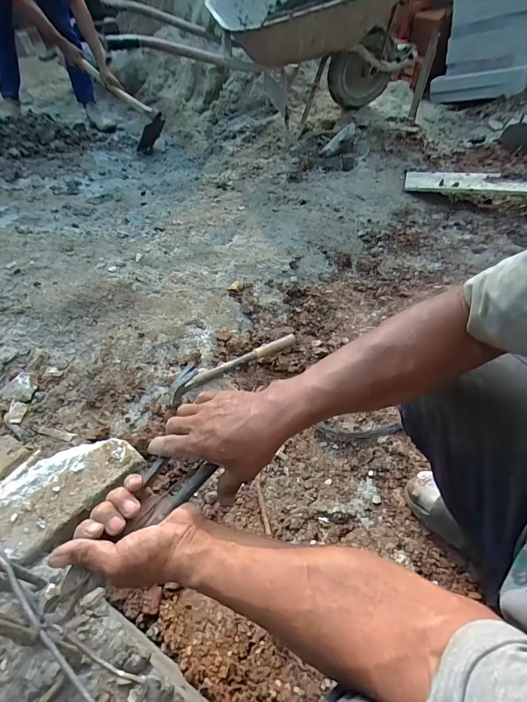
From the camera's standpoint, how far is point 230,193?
57.05 inches

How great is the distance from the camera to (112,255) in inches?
43.53

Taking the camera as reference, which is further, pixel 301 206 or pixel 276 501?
pixel 301 206

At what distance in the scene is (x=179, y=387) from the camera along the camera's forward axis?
747mm

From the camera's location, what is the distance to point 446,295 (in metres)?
0.343

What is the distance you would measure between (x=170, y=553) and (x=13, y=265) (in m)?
1.057

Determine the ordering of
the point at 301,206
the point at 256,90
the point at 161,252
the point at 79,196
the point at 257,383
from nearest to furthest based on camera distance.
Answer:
the point at 257,383 < the point at 161,252 < the point at 301,206 < the point at 79,196 < the point at 256,90

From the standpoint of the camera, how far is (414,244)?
1244mm

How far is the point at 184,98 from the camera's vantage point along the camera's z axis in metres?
2.426

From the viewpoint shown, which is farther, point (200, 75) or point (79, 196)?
point (200, 75)

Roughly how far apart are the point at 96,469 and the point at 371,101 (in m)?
2.145

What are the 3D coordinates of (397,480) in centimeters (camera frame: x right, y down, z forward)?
(25.2, 24.3, 69.1)

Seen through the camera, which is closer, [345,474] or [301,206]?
[345,474]

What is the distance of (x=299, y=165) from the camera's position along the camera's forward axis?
1605 mm

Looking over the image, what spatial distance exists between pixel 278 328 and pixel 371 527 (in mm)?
537

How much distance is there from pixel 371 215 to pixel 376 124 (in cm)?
68.1

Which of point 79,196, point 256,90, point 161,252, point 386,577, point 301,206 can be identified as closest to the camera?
point 386,577

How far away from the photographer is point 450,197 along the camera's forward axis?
1499 millimetres

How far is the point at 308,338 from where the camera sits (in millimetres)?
975

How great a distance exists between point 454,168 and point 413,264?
3.116ft

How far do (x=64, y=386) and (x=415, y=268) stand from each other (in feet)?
3.457

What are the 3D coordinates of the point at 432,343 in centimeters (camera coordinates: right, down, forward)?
(15.1, -0.7, 32.9)

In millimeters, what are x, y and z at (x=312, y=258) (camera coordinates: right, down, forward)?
(156, -294, 1165)
